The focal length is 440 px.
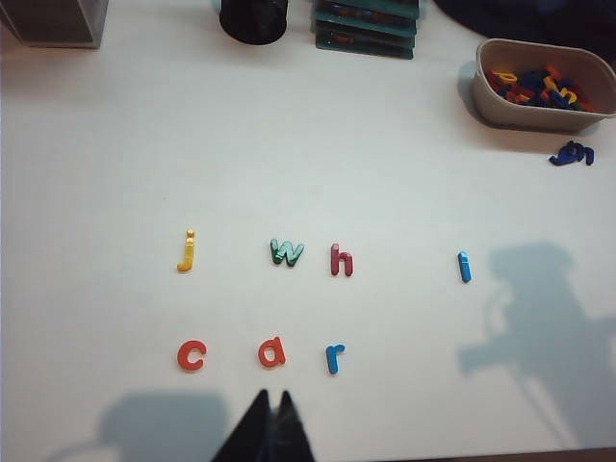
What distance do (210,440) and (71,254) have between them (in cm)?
20.3

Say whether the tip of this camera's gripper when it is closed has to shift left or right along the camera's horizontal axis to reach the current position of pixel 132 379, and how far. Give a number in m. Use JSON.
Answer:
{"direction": "left", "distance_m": 0.139}

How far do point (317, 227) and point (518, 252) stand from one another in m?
0.22

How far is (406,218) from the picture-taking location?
1.532ft

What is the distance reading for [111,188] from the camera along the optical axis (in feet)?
1.40

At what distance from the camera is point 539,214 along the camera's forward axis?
49.8 cm

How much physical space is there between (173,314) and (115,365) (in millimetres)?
59

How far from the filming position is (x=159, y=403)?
0.35 metres

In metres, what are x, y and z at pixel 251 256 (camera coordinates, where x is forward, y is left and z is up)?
(0.419, 0.062, -0.023)

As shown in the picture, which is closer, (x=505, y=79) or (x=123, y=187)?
(x=123, y=187)

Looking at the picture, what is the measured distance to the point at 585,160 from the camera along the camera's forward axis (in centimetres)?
54.7

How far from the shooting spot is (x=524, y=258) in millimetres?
467

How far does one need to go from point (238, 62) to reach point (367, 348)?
366mm

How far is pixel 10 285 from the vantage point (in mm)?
372

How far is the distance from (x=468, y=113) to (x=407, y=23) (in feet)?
0.46

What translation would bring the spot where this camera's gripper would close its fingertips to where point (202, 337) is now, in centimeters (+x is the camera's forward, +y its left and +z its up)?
(28.3, 8.9, -5.3)

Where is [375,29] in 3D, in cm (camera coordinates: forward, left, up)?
(55.4, -7.5, 25.6)

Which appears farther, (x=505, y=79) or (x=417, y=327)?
(x=505, y=79)

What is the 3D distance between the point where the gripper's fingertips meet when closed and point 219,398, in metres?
0.29

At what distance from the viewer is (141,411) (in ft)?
1.13

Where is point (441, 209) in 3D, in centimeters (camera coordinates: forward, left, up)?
(48.0, -13.7, 2.5)

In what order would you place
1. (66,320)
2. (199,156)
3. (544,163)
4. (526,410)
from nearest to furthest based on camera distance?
(66,320) < (526,410) < (199,156) < (544,163)

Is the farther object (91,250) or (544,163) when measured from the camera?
(544,163)

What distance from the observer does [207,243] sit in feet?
1.37

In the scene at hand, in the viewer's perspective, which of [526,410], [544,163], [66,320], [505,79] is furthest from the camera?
[505,79]

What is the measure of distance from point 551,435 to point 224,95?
47.4 cm

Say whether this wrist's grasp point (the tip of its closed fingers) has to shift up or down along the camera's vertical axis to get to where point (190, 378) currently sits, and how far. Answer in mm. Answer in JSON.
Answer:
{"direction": "down", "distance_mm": 83}
